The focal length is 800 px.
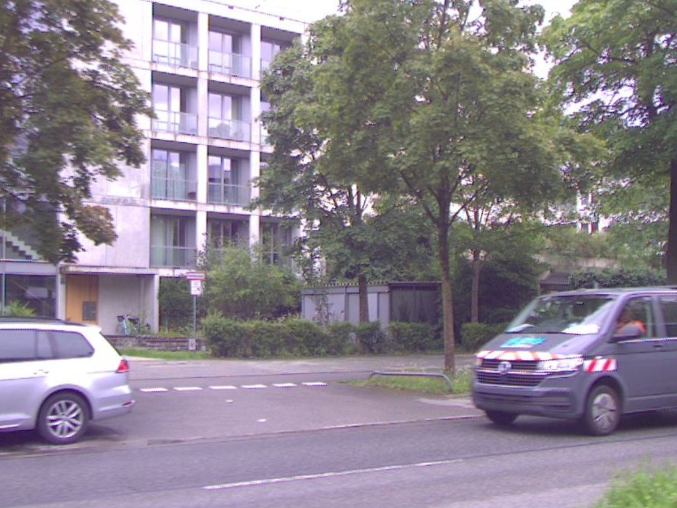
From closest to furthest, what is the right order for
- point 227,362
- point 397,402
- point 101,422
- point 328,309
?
point 101,422, point 397,402, point 227,362, point 328,309

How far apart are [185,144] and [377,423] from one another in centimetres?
2956

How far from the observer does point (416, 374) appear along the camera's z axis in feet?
54.7

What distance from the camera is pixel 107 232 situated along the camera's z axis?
12.8 meters

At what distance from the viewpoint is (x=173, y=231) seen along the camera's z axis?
136 ft

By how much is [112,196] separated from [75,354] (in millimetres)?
26821

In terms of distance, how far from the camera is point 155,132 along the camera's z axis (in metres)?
36.9

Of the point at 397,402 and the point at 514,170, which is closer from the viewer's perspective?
the point at 397,402

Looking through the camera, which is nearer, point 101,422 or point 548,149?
point 101,422

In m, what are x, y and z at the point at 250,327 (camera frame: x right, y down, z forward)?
(-2.50, 2.00, 22.28)

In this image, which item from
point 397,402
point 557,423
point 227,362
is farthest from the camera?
point 227,362

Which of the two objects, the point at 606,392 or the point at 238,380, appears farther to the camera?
the point at 238,380

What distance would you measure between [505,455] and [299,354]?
13.2 meters

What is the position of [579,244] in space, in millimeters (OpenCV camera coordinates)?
(12731, -461, 44874)

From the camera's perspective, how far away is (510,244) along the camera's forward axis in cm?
3149

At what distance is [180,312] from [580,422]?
2586 cm

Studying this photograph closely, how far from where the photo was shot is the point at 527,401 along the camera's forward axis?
12.2 m

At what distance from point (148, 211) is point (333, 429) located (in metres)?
28.9

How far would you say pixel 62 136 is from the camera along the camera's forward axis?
10524 millimetres

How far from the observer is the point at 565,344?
11.3 metres

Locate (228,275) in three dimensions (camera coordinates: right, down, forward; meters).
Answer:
(-3.85, 0.70, 27.64)

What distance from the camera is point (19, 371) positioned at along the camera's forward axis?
29.7ft

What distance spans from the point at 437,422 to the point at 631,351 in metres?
2.78
